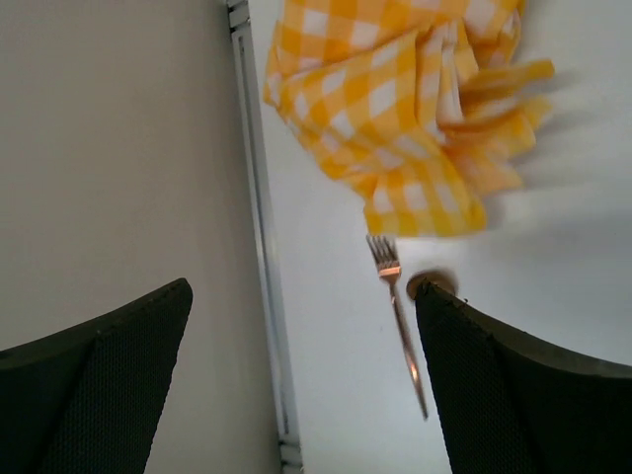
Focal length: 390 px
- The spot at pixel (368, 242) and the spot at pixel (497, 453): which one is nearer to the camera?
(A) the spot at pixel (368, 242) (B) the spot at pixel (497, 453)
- B
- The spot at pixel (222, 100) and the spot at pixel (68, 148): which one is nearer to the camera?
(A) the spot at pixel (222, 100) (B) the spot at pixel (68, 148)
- B
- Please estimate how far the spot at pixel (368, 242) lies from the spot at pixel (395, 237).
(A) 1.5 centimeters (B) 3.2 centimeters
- B
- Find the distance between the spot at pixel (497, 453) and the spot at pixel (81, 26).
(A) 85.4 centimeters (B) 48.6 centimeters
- B
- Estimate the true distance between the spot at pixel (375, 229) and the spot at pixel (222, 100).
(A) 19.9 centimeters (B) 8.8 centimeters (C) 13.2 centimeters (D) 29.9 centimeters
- D
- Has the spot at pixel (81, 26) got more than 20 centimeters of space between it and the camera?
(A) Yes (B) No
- A
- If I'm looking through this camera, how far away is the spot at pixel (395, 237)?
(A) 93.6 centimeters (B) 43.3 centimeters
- B
